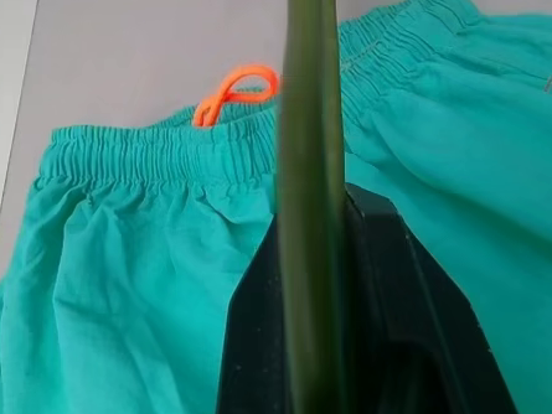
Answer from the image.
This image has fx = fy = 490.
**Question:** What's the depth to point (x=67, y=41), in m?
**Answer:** 0.360

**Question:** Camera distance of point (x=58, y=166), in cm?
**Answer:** 22.3

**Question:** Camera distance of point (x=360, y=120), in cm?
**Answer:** 20.2

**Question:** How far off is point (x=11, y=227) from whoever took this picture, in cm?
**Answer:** 29.2

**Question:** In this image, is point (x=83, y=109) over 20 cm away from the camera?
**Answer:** yes

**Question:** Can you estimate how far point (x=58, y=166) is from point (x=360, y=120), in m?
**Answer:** 0.138

